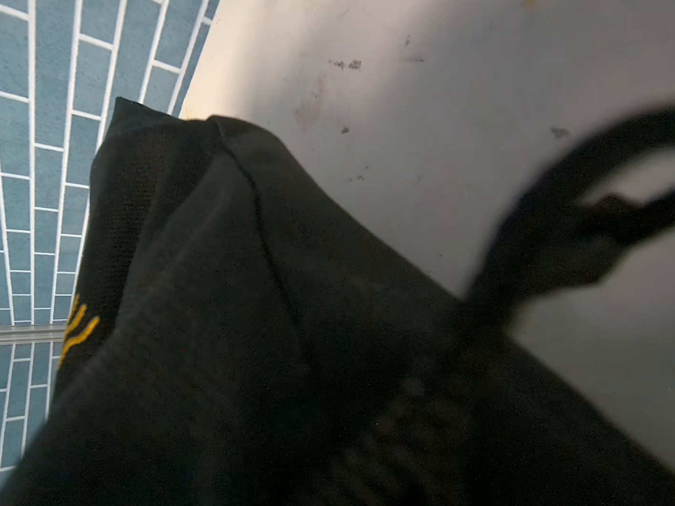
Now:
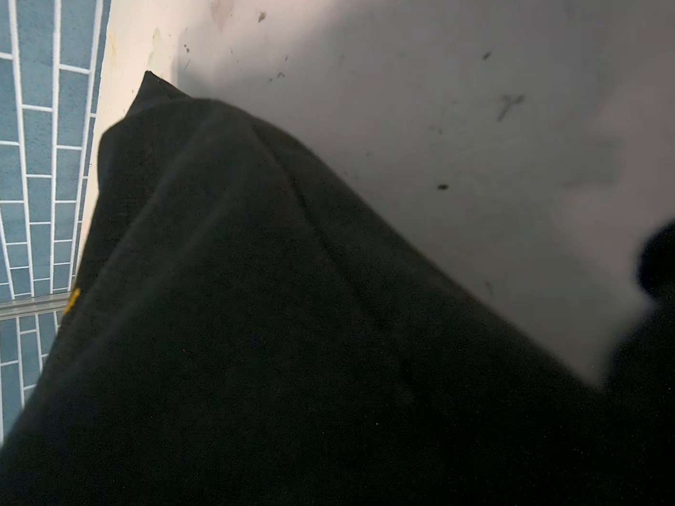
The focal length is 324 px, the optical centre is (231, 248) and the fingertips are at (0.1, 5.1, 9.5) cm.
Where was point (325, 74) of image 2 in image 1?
[402, 185]
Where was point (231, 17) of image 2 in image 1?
[315, 124]
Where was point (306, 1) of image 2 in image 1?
[388, 127]
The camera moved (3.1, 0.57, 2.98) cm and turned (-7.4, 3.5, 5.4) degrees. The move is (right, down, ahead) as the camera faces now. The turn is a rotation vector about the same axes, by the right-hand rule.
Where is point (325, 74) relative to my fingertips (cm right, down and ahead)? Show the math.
Match in image 1: (402, 185)
Lens distortion: small, but non-square pixels can throw off triangulation
Estimated depth: about 11.5 cm
Right of the camera: about 3.3 cm
Down from the camera: about -5.8 cm
Offset = (right, down, depth) - fingertips = (3.3, -5.8, 11.5) - (0.1, 5.1, 9.5) = (3.2, -10.9, 2.0) cm
Is that point where the fingertips would close? no
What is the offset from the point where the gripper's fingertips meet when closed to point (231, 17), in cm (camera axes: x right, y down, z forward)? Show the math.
Match in image 1: (315, 124)
Lens distortion: small
Without the rotation = (315, 124) rotated by (7.4, -3.5, -5.4) degrees = (284, 68)
Parallax in x = 284 - 231 = 53 px
Pixels from centre = 284 - 231 = 53 px
Depth = (focal length * move right - pixels from centre * move ahead) / parallax = (324 * 3.1 - 53 * 2.98) / 53 = (1004.4 - 157.94) / 53 = 846.46 / 53 = 16.0 cm
Right of the camera: about 0.0 cm
Down from the camera: about -10.7 cm
Offset = (right, down, depth) - fingertips = (0.0, -10.7, 16.0) - (0.1, 5.1, 9.5) = (-0.1, -15.8, 6.5) cm
Is that point where the fingertips would close? no
